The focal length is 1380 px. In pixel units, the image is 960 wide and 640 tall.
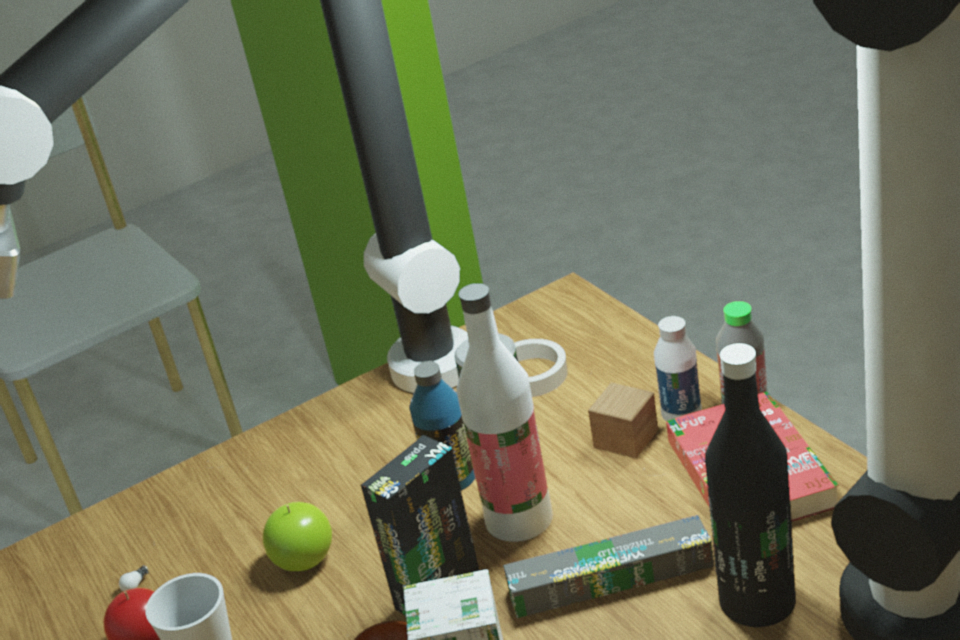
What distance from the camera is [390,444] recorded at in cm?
169.0

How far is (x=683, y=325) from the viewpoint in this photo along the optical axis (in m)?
1.57

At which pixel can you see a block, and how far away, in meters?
(623, 420), 1.565 meters

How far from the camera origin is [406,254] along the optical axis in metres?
1.67

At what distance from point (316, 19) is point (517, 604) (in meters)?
1.34

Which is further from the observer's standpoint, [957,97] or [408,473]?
[408,473]

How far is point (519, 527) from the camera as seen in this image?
1495 mm

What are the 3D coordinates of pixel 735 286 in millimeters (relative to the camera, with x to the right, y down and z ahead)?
(621, -81, 3347)

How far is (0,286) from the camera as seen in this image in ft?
4.57

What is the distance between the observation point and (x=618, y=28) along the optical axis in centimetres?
484.4

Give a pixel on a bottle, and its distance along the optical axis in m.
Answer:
(676, 370), 1.585 m

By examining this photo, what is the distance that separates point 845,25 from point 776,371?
2120 mm

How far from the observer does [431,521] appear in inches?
54.68

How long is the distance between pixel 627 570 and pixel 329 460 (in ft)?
1.46

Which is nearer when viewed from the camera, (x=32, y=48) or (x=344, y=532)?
(x=32, y=48)

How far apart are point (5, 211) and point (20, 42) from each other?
107.50 inches

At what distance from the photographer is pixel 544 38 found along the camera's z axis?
4881 mm

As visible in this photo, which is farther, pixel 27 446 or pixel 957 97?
pixel 27 446

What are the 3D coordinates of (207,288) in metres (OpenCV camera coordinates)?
(-0.747, -0.086, 3.776)
